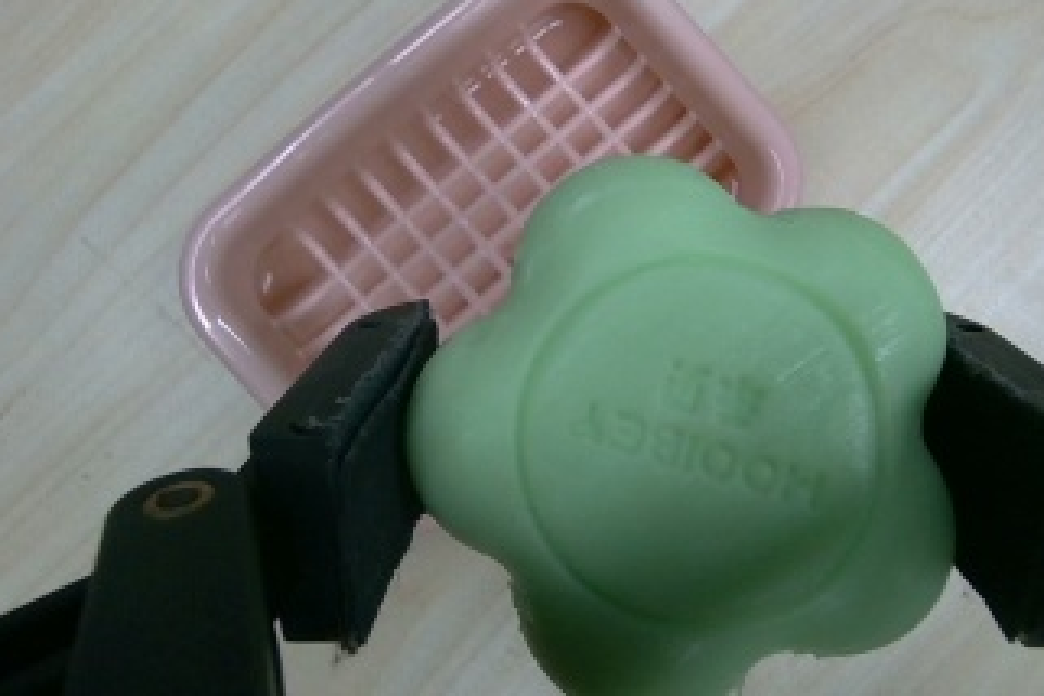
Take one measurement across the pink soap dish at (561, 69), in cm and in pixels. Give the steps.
Real size ≈ 12.3 cm
Edges: (186, 254), (718, 52)
Apparent size = sqrt((718 - 186)^2 + (254 - 52)^2) = 569 px
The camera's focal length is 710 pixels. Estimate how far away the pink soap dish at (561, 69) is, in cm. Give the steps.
Distance from the camera = focal length * real size / apparent size = 710 * 12.3 / 569 = 15.3 cm
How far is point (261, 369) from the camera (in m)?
0.147
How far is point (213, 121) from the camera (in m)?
0.178
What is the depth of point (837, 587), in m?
0.076
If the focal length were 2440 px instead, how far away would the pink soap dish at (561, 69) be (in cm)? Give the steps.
Distance from the camera = focal length * real size / apparent size = 2440 * 12.3 / 569 = 52.7 cm
